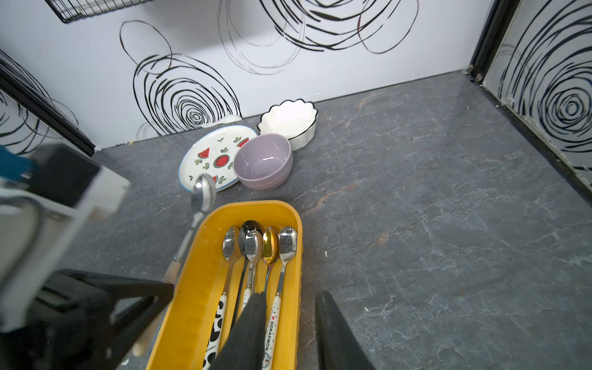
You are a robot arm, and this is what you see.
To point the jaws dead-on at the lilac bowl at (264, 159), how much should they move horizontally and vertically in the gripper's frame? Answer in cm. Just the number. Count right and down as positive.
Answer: (-5.7, 6.1)
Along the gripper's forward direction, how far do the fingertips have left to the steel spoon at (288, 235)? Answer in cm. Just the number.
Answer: 19.2
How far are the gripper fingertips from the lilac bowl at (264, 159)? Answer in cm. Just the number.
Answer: 35.2
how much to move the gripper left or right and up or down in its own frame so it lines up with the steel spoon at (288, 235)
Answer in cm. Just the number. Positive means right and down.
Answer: (-0.4, 12.2)
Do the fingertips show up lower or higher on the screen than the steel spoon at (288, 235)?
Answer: lower
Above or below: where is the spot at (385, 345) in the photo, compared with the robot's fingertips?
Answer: below
